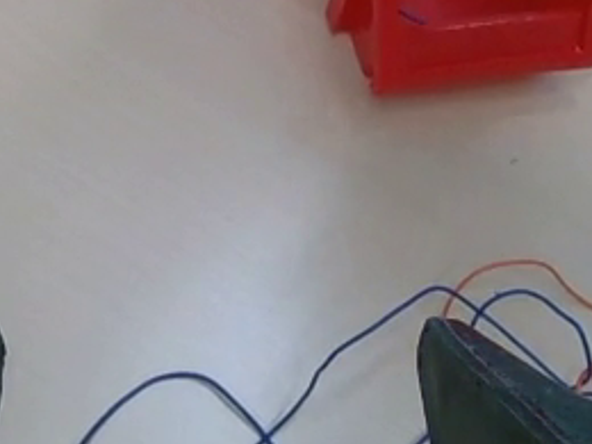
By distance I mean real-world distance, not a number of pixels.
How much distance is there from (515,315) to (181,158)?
162 millimetres

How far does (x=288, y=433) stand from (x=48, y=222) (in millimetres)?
132

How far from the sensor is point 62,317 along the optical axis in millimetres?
352

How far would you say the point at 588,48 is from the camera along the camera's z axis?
1.400 ft

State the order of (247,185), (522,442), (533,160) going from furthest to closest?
1. (533,160)
2. (247,185)
3. (522,442)

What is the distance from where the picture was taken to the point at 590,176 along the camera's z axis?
437mm

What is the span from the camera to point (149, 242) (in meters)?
0.375

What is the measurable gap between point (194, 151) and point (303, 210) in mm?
56

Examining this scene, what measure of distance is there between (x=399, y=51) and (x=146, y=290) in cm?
15.0

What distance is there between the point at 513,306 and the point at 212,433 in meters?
0.145

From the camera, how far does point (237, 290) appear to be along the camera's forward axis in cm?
37.3

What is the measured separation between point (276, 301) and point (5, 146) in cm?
13.5

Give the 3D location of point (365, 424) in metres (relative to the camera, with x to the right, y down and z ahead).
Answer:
(0.027, 0.081, 0.358)

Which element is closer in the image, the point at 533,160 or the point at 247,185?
the point at 247,185

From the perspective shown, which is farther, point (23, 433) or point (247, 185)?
point (247, 185)

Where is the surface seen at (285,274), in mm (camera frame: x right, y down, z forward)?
(-5, 22, 381)

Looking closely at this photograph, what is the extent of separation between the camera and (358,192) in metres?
0.407

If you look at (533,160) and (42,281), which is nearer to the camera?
(42,281)

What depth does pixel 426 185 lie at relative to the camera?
0.415m

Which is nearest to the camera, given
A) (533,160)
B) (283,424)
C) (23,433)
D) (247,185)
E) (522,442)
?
(522,442)

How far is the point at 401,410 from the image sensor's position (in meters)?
0.363

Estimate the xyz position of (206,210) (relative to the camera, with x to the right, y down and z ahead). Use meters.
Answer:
(-0.040, -0.005, 0.387)

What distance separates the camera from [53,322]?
35.1 cm
